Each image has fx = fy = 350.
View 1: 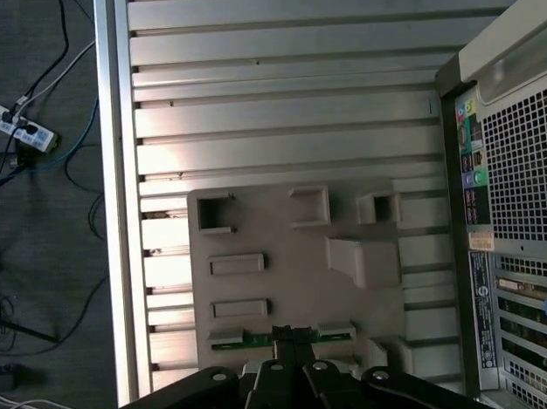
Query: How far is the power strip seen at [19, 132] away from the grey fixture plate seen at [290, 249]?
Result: about 122.8 cm
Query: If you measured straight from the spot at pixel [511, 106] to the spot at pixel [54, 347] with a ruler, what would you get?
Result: about 140.6 cm
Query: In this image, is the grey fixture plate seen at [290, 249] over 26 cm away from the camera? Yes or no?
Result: yes
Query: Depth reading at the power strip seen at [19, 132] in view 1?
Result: about 116.2 cm
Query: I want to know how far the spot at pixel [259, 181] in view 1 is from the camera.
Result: about 36.9 cm
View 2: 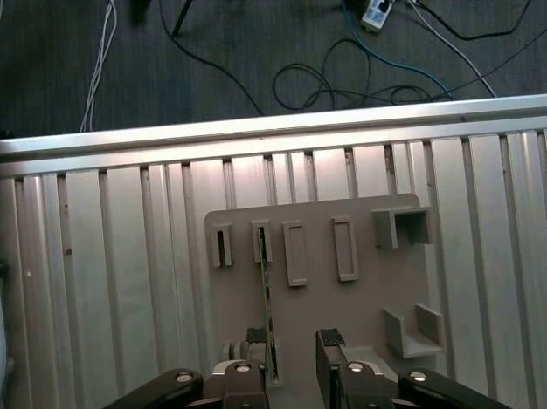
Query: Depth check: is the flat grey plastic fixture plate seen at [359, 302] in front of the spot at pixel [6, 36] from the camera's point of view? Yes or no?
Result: yes
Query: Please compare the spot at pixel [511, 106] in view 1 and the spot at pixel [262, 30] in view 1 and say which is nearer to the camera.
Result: the spot at pixel [511, 106] in view 1
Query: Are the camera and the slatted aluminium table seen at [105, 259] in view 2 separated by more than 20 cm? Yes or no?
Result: yes
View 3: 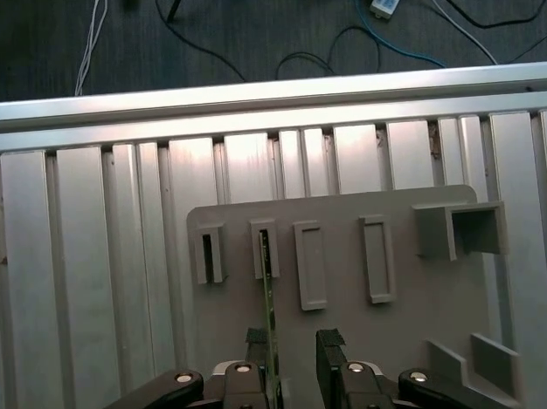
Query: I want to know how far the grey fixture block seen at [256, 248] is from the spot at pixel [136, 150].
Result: about 11.4 cm
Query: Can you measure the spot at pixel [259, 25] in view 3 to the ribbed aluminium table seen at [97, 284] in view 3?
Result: about 108.5 cm
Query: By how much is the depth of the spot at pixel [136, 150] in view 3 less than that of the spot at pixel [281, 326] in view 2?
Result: 7.3 cm
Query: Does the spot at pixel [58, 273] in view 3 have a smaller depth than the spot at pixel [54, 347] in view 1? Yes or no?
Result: yes
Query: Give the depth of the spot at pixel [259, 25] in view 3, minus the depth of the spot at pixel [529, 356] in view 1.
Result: 81.4 cm
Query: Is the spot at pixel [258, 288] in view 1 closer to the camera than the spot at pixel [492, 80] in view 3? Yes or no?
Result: no
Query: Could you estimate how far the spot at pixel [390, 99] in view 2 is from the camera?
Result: about 121.5 cm
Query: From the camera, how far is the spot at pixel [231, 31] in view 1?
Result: about 37.8 cm
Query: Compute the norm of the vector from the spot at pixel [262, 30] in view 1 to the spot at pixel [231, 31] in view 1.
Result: about 3.3 cm
